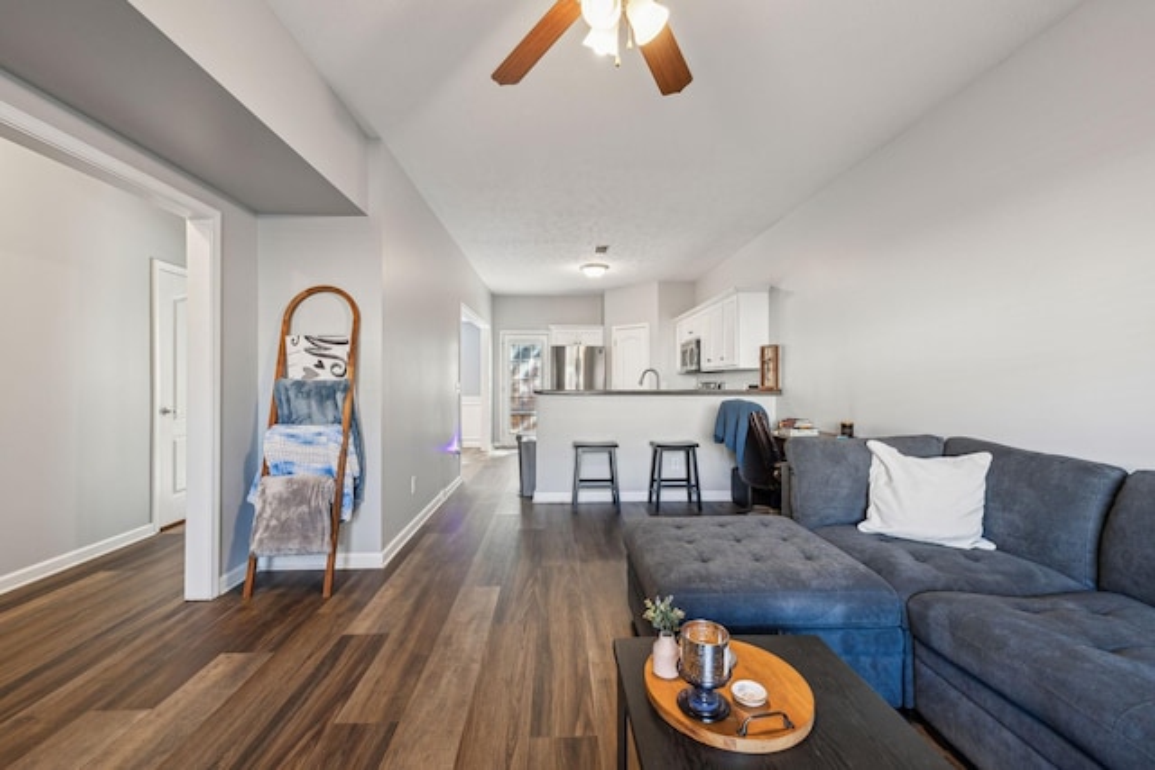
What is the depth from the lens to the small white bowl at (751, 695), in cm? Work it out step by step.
Edge pixels: (731, 692), (768, 692)
Real size parallel to the image plane ≈ 8.3 cm
Size in pixels = 768 − 731 = 37 px
Focal length ≈ 460 px
Distance from the camera = focal length × real size ÷ size in pixels = 460 × 8.3 ÷ 37 = 103.2 cm
